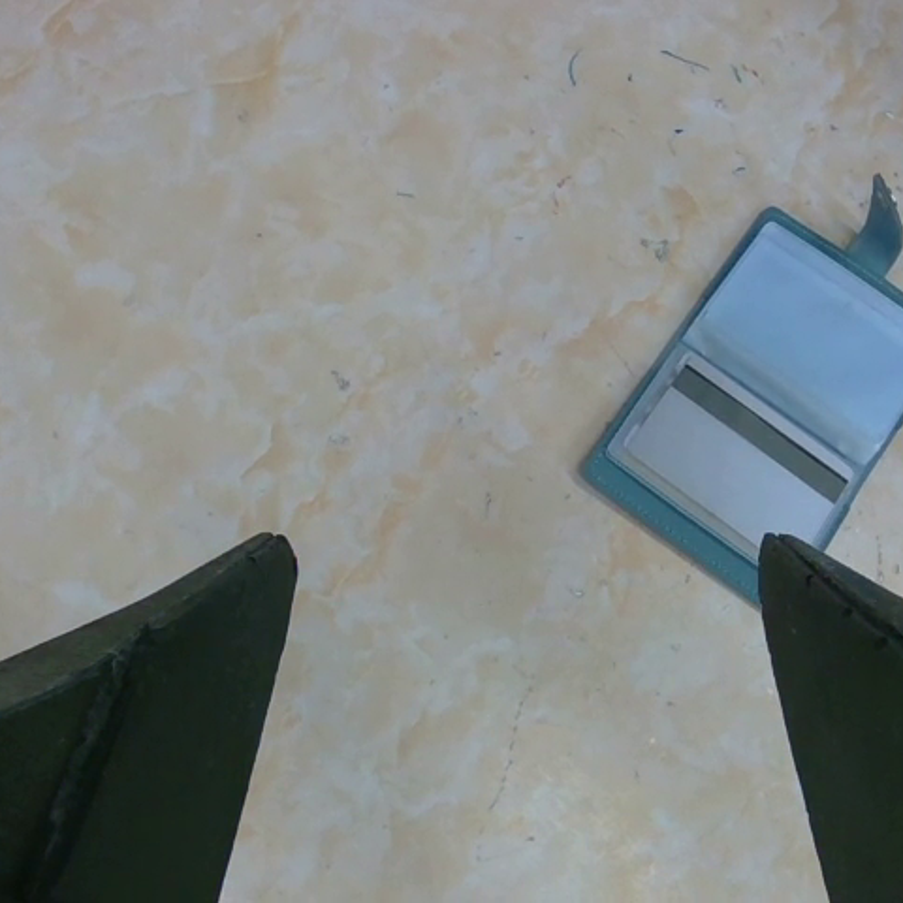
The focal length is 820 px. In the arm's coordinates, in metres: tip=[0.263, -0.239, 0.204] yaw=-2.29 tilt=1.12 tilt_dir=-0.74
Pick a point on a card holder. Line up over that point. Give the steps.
Card holder: pixel (757, 424)
Spot straight below the gripper: (509, 615)
Gap right in the picture ≈ 0.105 m
Gap up in the picture ≈ 0.079 m
Picture right, in the arm's axes = (cos(yaw), sin(yaw)) = (cos(-2.29), sin(-2.29)) = (-0.659, -0.752)
Picture up, in the arm's axes = (-sin(yaw), cos(yaw)) = (0.752, -0.659)
Move = gap right * picture right + gap up * picture up = 0.105 * (-0.659, -0.752) + 0.079 * (0.752, -0.659) = (-0.010, -0.131) m
New position = tip + move = (0.263, -0.239) + (-0.010, -0.131) = (0.253, -0.370) m
Length of the move = sqrt((-0.010)^2 + (-0.131)^2) = 0.131 m
Already lined up (within 0.02 m)? 0.131 >= 0.02, so no
